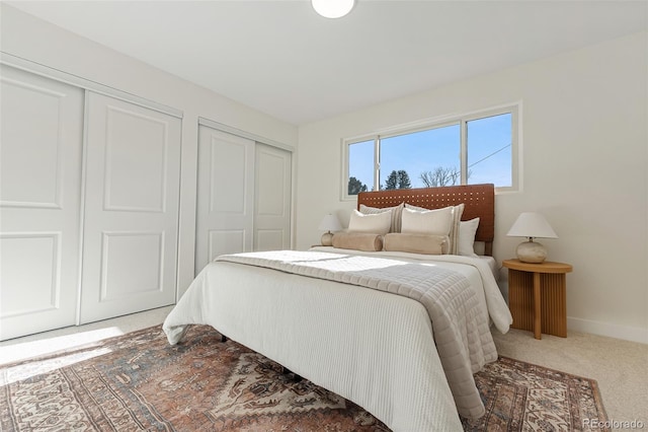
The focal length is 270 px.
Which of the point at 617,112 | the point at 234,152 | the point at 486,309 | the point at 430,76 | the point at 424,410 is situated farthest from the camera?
the point at 234,152

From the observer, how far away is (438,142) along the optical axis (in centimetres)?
317

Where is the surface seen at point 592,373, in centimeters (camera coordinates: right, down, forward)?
(157, 92, 158)

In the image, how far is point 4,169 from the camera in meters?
1.92

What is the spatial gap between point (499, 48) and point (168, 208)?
3.44 m

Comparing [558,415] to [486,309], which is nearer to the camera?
[558,415]

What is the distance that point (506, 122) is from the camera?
8.94 ft

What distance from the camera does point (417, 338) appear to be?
0.92 metres

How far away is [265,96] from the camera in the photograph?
3.30 m

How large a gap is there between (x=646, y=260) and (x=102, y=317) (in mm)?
4415

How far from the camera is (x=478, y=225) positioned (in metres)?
2.66

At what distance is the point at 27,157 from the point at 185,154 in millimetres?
1188

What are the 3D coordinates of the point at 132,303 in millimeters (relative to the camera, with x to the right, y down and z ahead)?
(-1799, 821, 2531)

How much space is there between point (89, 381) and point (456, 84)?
3.82 meters

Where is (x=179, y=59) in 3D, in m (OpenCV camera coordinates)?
(-1.37, -1.48, 2.56)

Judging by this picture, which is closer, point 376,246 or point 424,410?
point 424,410

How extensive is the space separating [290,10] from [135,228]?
2304 mm

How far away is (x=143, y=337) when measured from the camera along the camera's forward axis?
2.00 m

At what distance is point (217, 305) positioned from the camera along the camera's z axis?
1705 mm

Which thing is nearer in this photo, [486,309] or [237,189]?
[486,309]

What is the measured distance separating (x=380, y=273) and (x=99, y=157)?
2577 millimetres

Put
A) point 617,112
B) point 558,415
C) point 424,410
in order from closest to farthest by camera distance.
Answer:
1. point 424,410
2. point 558,415
3. point 617,112

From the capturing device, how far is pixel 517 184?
2611mm
